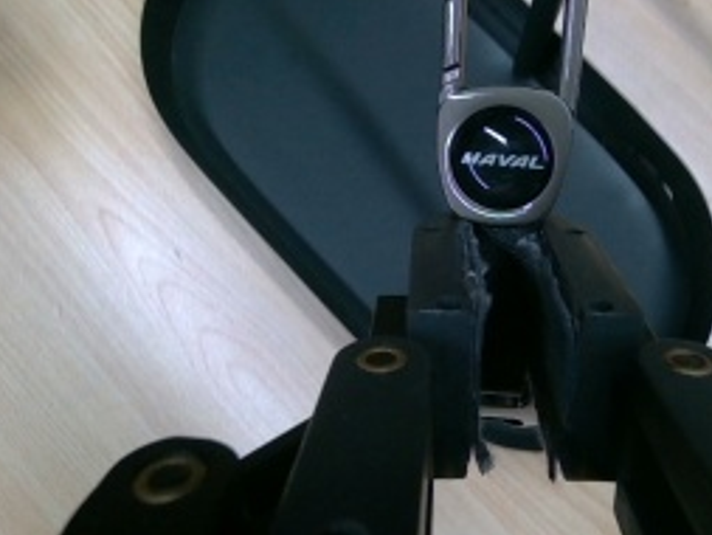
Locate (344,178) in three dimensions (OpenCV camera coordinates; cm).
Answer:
(-0.4, -4.2, 29.3)

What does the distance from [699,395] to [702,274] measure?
221 millimetres

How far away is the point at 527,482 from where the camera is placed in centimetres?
27.2

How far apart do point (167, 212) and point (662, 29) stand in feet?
0.840

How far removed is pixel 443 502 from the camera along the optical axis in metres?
0.277

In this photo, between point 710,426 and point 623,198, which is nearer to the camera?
point 710,426

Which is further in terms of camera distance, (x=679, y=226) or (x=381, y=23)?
(x=381, y=23)

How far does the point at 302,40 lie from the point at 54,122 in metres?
0.127

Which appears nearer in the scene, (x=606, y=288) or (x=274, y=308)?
(x=606, y=288)

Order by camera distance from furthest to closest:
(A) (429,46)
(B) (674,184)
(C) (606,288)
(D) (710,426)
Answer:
(A) (429,46) → (B) (674,184) → (C) (606,288) → (D) (710,426)

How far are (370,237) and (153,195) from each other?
0.106 meters

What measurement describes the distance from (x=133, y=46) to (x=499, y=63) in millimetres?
180

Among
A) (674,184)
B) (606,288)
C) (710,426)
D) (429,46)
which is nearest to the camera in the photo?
(710,426)

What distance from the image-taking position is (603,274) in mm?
82

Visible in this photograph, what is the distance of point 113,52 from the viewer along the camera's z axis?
1.036ft

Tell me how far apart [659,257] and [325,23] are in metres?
0.196

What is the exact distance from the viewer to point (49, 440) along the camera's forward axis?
0.306m

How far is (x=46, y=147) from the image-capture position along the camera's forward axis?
317 millimetres

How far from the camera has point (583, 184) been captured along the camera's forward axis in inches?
10.82

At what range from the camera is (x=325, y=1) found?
0.982 ft

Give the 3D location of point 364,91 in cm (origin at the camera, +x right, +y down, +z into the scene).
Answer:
(0.5, -8.5, 29.4)

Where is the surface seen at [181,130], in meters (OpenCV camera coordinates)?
(-0.080, -0.064, 0.299)

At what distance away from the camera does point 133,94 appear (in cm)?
31.3
